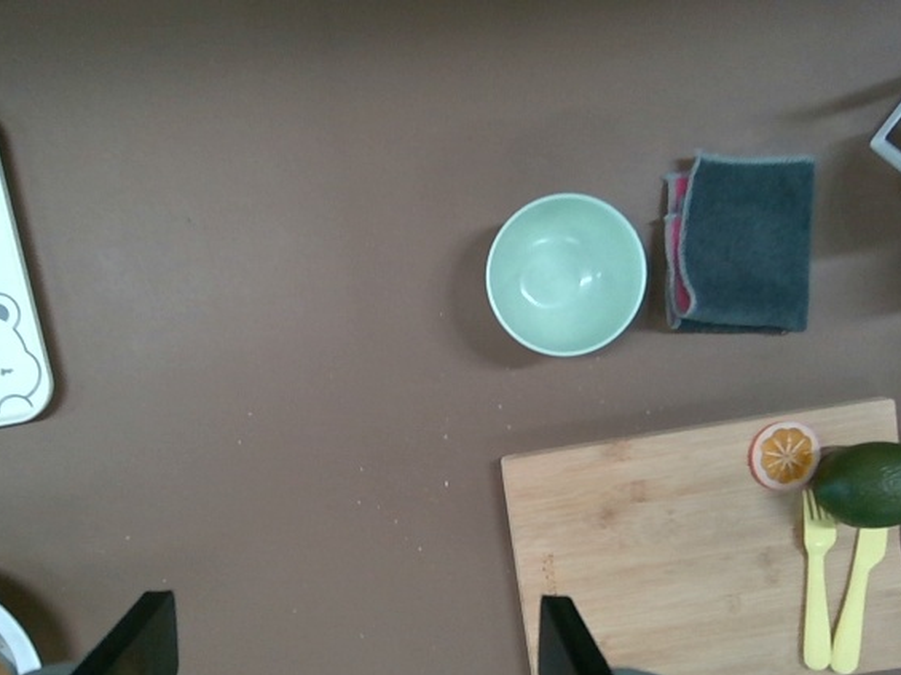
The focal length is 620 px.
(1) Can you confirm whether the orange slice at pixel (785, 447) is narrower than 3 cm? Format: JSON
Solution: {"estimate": false}
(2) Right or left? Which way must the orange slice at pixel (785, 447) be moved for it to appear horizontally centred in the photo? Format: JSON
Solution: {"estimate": "left"}
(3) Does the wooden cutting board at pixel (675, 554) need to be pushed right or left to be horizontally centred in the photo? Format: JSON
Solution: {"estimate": "left"}
